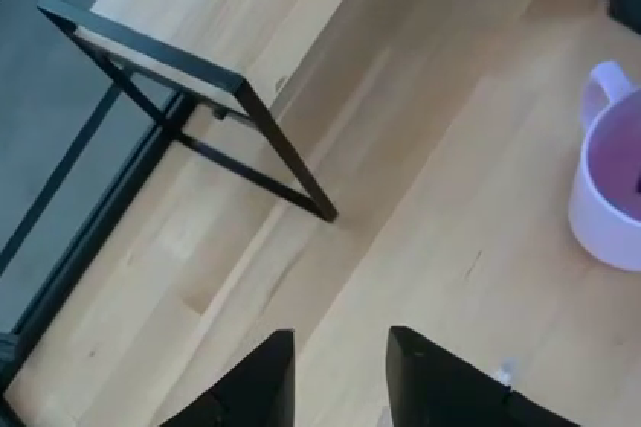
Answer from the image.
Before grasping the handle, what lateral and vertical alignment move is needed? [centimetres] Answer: 17.2 centimeters to the right and 5.8 centimeters up
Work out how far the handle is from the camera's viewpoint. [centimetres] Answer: 27.7 centimeters
